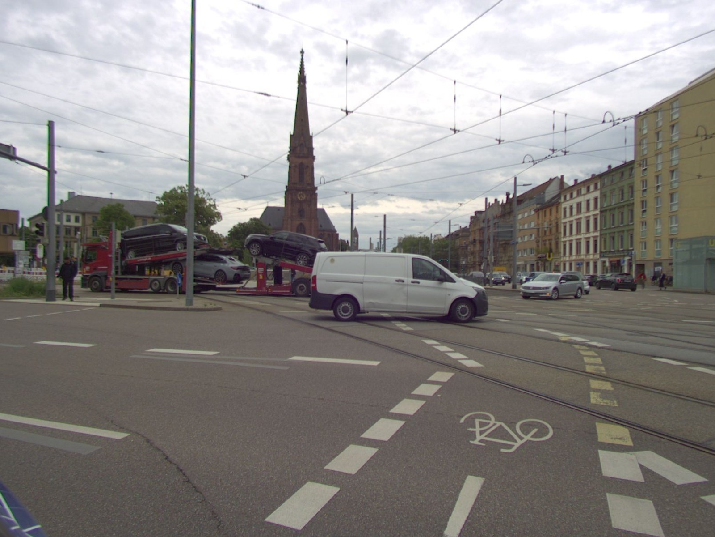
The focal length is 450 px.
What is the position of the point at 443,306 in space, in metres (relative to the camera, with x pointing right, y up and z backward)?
(2.29, -1.00, -12.03)

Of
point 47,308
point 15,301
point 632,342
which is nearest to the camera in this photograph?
point 632,342

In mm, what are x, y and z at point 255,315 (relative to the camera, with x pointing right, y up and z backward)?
(-3141, -1408, -13713)

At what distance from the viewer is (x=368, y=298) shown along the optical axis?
1192cm

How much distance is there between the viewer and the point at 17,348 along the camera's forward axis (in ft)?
27.4

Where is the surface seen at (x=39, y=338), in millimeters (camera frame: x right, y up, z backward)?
(-6916, -1487, -9583)

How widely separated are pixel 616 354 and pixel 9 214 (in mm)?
61143

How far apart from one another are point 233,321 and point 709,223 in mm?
55479

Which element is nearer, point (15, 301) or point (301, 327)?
point (301, 327)

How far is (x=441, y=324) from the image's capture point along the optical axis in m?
11.8

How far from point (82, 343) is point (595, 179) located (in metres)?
79.2

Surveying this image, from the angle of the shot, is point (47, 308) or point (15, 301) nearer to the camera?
point (47, 308)

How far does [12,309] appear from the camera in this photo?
50.3 feet

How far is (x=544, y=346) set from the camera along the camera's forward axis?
8246 mm

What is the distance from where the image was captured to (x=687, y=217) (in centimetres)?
5209

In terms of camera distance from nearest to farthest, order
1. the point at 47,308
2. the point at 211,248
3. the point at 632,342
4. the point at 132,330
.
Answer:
the point at 632,342 → the point at 132,330 → the point at 47,308 → the point at 211,248

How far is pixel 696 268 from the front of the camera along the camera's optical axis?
35330 mm

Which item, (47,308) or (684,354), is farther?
(47,308)

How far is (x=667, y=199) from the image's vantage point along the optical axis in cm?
5561

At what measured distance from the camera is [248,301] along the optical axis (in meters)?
20.1

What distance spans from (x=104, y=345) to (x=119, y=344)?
277 millimetres

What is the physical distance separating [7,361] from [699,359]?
1109cm

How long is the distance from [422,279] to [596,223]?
72.2 m
